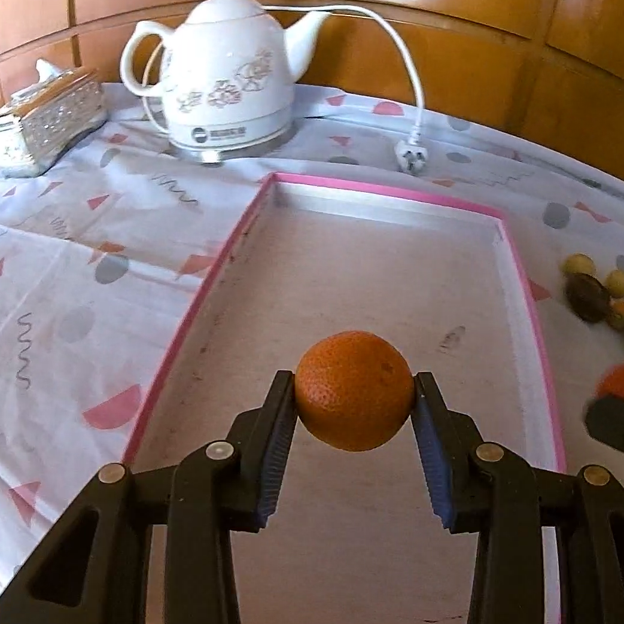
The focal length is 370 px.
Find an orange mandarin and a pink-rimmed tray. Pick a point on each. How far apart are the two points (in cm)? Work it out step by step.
Orange mandarin: at (354, 389), depth ~ 10.1 cm
Pink-rimmed tray: at (520, 274), depth ~ 22.3 cm
Difference in the image plane ~ 11.6 cm
Depth difference = 22.3 - 10.1 = 12.2 cm
Total distance = sqrt(difference in the image plane**2 + depth difference**2) = sqrt(11.6**2 + 12.2**2) = 16.8 cm
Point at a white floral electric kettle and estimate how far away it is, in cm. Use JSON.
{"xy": [230, 76], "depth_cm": 29.2}
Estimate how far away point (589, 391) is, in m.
0.200
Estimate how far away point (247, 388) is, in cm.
17.9
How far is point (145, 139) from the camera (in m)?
0.380
